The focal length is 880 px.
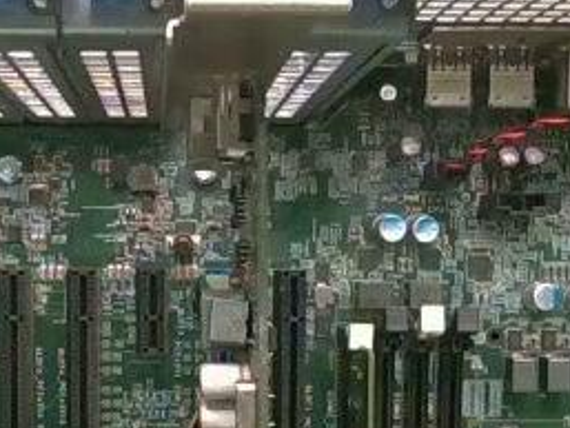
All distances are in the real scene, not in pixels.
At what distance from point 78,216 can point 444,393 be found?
4.79 inches

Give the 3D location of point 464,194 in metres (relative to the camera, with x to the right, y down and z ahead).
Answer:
(0.053, -0.005, 0.274)

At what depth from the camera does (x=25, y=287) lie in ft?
0.82

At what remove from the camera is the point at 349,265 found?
0.27 m

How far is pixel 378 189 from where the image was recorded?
270 mm

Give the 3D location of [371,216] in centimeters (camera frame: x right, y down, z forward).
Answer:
(2.5, 0.1, 27.0)

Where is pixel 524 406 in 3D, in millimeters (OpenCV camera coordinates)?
(72, 59, 273)

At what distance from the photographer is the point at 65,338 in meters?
0.26

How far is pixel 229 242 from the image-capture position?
0.26 meters

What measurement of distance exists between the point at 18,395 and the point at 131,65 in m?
0.12

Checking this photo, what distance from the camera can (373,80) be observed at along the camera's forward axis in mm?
267

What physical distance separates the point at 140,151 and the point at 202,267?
1.55 inches

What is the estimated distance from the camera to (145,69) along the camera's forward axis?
18.8 cm

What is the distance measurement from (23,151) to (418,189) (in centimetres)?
11.9

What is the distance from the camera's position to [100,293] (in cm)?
25.8

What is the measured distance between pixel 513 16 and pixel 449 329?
0.286ft

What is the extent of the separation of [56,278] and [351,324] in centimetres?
8.8

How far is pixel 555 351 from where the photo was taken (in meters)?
0.27
